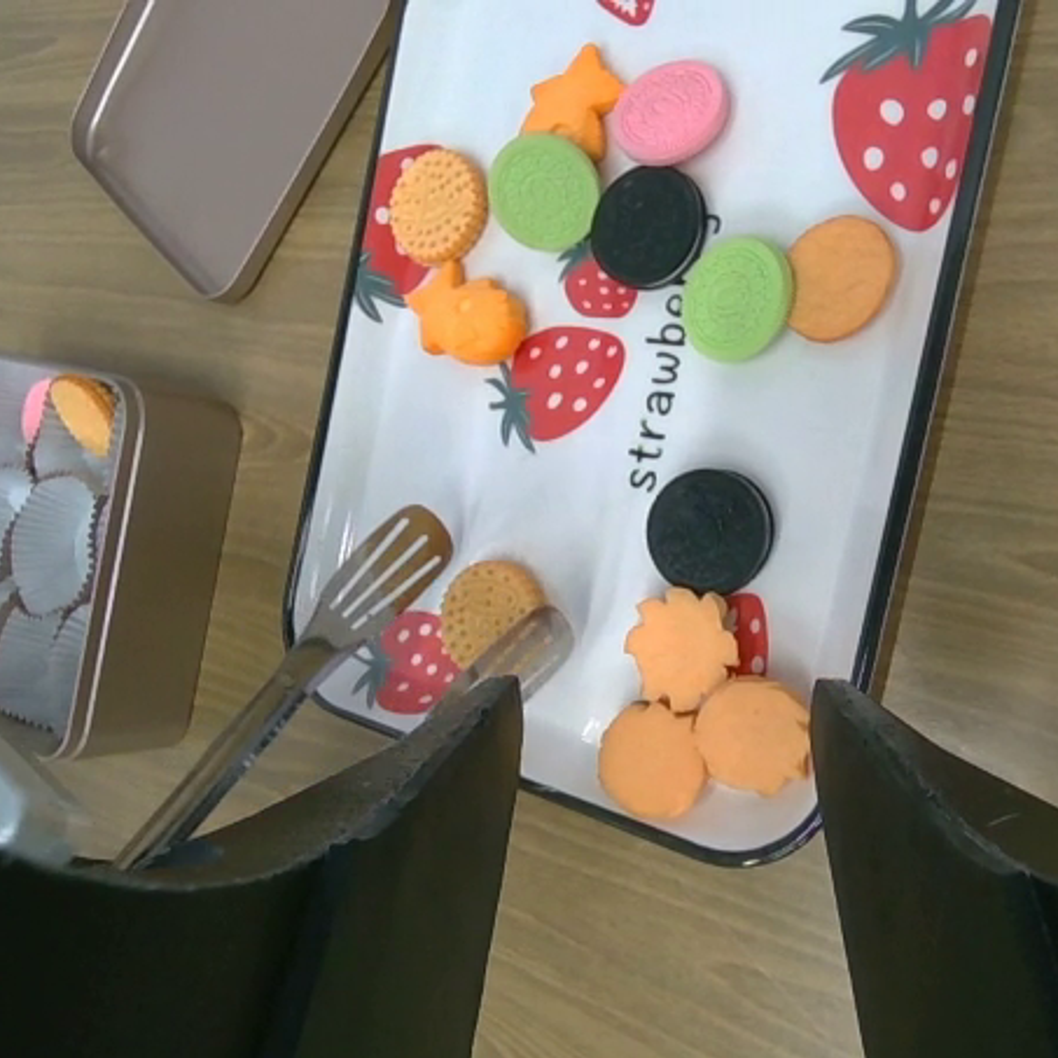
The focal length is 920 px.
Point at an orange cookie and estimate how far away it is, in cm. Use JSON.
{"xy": [846, 262], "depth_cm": 30.5}
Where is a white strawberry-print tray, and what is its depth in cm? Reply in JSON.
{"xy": [860, 117], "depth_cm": 31.0}
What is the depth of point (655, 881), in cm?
34.3
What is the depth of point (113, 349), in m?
0.50
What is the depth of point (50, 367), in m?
0.48
